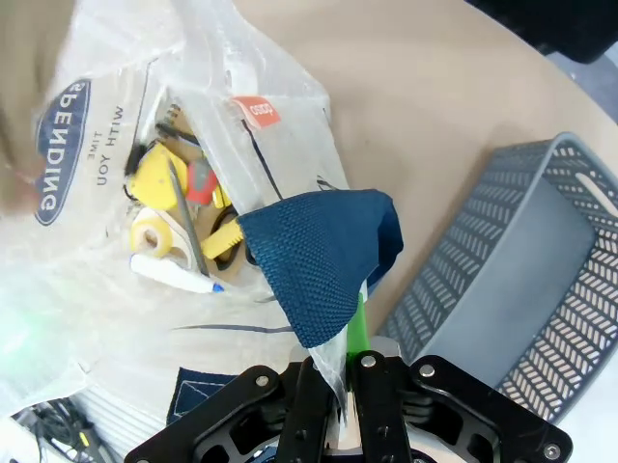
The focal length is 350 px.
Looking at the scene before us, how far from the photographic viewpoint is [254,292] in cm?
36.9

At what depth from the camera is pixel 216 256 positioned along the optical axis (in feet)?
1.148

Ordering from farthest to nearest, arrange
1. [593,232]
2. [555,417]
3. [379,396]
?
[593,232], [555,417], [379,396]

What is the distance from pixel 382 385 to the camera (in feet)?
0.291

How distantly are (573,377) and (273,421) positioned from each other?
383 millimetres

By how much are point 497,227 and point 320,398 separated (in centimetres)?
23.6

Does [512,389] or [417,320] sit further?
[512,389]

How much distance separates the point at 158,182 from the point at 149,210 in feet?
0.111

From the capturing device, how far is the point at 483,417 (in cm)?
7.7

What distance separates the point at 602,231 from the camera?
0.345 m

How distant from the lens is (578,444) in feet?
1.470

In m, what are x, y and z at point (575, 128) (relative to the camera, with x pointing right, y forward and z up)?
(0.331, 0.334, 0.137)

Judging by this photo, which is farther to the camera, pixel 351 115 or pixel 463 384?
pixel 351 115

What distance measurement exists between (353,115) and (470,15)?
18.9cm

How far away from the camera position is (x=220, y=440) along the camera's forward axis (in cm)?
8.3

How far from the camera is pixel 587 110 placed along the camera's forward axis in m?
0.326

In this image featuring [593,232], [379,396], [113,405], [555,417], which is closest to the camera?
[379,396]

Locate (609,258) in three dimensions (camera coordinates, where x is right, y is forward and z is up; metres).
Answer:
(0.373, 0.321, -0.025)

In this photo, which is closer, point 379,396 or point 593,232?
point 379,396

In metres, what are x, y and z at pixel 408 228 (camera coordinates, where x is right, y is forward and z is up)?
(0.107, 0.371, 0.011)

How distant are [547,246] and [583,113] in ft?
0.596

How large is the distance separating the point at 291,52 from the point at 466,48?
194mm

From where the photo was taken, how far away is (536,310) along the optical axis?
38.9 centimetres
